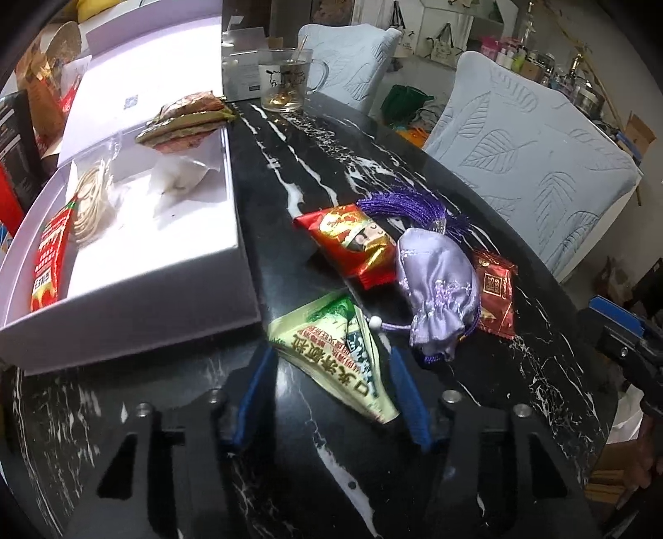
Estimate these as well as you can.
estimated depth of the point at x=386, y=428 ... 10.8 cm
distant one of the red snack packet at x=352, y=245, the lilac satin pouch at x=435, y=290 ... the red snack packet
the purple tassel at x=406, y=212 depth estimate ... 19.1 cm
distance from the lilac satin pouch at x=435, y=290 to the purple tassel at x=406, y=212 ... 9.6 cm
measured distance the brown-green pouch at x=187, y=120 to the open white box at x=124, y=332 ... 15.2 cm
